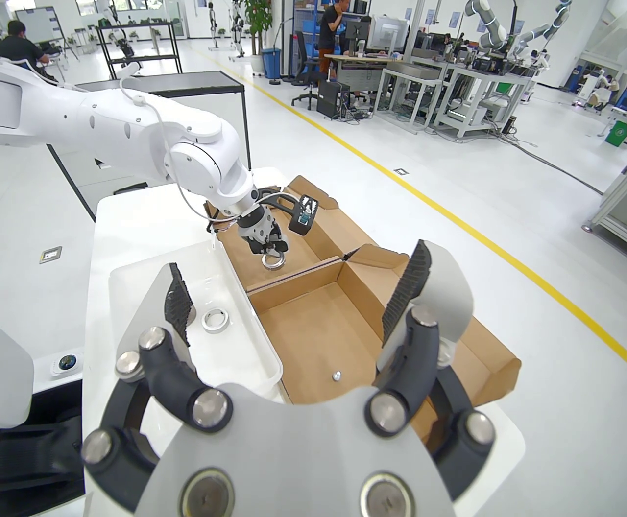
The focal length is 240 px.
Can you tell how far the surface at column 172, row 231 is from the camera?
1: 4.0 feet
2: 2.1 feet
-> 2
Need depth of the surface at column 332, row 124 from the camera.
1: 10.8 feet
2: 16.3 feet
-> 1
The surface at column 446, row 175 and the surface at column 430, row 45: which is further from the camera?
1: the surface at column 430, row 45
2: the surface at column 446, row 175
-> 1
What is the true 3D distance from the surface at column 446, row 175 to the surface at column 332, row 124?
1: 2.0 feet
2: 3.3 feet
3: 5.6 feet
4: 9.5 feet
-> 3
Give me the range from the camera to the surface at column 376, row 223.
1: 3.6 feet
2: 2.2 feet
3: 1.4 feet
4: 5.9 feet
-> 4
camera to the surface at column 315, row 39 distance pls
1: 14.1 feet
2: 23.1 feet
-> 1
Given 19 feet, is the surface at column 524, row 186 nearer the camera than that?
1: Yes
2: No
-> 1
